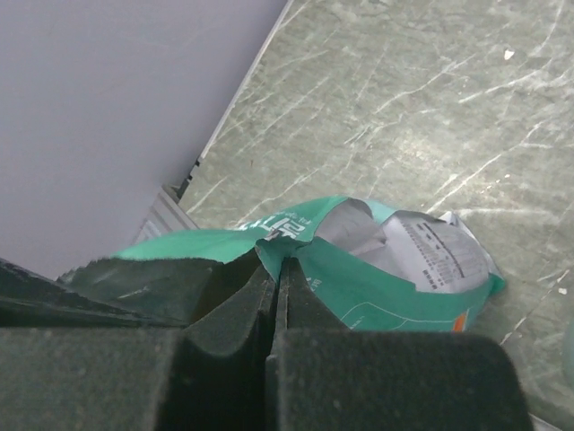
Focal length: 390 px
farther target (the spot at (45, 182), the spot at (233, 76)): the spot at (233, 76)
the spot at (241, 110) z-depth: 628 mm
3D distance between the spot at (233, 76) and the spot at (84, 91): 235 mm
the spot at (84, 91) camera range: 525 mm
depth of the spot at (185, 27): 557 mm
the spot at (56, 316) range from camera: 139 mm
